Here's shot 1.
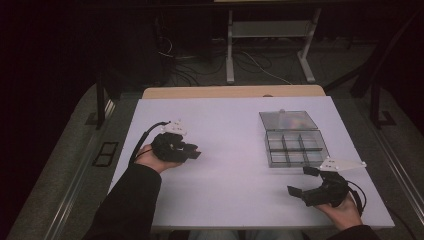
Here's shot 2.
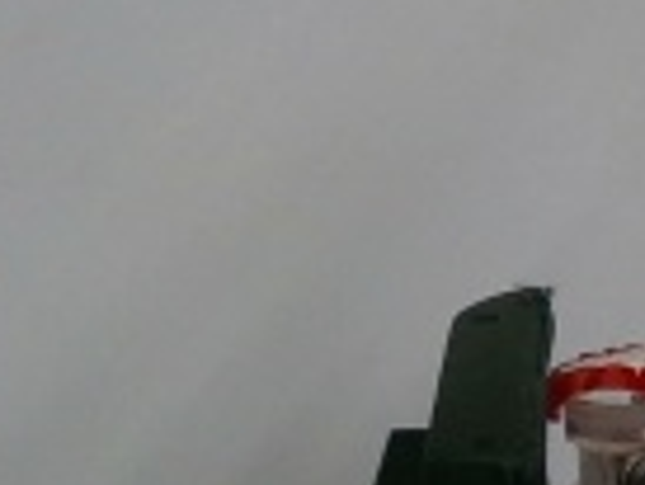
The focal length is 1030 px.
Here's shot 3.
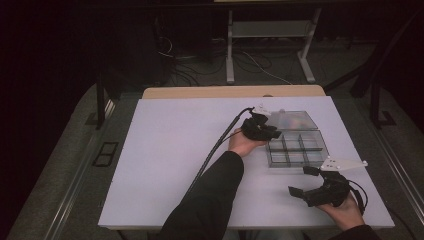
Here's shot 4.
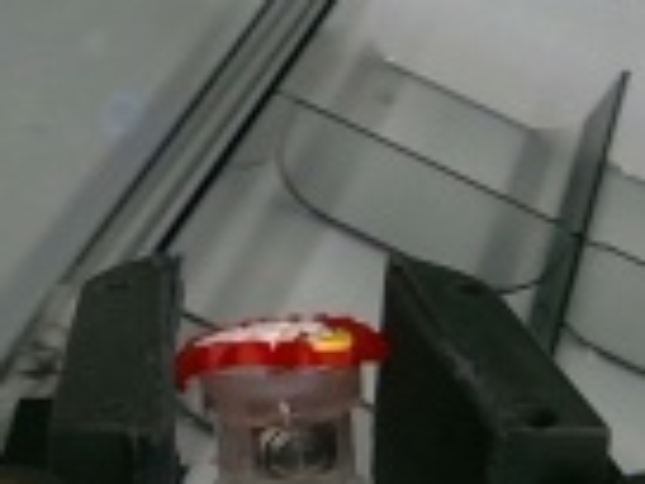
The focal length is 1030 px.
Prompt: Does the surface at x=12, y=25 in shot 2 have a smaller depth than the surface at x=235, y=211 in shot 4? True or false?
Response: False.

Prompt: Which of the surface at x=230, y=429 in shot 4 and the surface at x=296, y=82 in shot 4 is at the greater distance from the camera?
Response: The surface at x=296, y=82 in shot 4.

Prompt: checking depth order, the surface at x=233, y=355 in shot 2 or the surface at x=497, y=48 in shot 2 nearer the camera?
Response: The surface at x=233, y=355 in shot 2.

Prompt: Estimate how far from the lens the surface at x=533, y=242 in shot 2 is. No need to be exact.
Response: 234 millimetres.

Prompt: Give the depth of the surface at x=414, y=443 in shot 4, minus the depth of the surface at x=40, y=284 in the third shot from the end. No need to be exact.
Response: -148 millimetres.

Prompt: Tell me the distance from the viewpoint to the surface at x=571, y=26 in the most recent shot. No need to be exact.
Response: 236 millimetres.

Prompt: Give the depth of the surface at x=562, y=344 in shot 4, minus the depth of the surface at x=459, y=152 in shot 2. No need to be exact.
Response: -38 millimetres.

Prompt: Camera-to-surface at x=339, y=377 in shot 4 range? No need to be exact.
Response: 93 millimetres.

